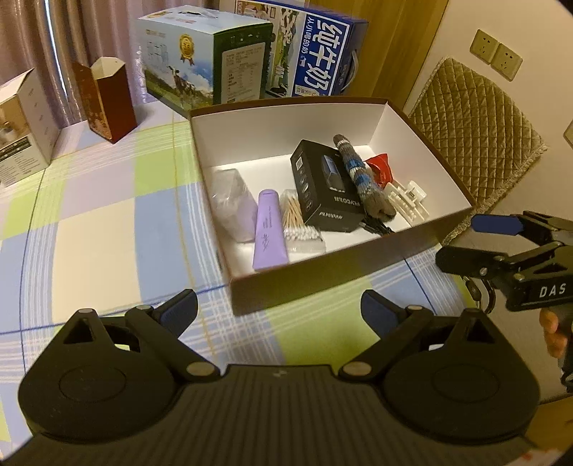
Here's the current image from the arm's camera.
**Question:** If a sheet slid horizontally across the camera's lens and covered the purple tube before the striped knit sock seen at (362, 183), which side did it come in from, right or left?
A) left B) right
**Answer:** A)

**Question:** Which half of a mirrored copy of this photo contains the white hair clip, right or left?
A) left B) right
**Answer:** A)

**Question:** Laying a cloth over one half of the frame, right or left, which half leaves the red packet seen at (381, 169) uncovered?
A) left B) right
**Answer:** A)

